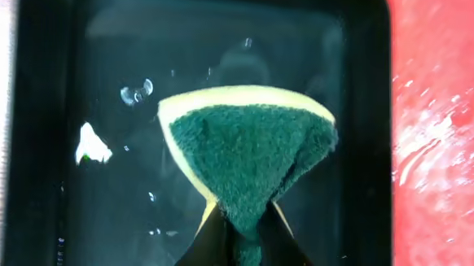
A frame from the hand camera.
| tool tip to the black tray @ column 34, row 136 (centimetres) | 10.5 |
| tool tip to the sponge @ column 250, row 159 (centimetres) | 2.8 |
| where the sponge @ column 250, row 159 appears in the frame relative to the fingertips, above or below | above |
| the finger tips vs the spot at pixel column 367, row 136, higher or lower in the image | lower |
